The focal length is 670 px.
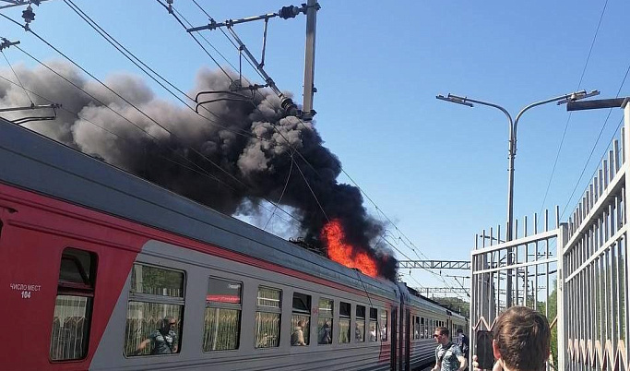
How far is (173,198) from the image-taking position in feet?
21.4

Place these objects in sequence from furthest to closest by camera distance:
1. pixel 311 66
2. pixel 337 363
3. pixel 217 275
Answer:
pixel 337 363
pixel 311 66
pixel 217 275

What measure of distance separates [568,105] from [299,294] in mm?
5170

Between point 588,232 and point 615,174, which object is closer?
point 615,174

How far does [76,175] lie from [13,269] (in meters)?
0.99

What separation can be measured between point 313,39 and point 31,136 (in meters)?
5.28

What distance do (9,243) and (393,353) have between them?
42.5 ft

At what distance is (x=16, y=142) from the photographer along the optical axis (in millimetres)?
4488

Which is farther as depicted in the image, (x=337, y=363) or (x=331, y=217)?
(x=331, y=217)

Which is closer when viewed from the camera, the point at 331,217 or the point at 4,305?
the point at 4,305

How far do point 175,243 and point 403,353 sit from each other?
40.4 feet

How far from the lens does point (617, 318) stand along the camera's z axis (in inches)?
151

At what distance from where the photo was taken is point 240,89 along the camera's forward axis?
11.9 metres

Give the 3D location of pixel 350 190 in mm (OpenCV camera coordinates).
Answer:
(1103, 160, 21031)

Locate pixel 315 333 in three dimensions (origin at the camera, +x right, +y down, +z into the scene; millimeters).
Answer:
(0, 2231, 10070)

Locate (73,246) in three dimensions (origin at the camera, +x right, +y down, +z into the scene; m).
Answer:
(-1.75, 0.44, 4.83)

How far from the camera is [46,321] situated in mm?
4500

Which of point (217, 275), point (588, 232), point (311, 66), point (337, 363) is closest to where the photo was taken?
point (588, 232)

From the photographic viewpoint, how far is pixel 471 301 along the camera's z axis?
29.2 feet

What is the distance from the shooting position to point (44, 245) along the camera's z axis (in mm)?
4551

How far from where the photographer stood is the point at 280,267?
8.82 metres

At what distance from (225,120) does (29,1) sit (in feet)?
41.6

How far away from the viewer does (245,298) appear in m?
7.59
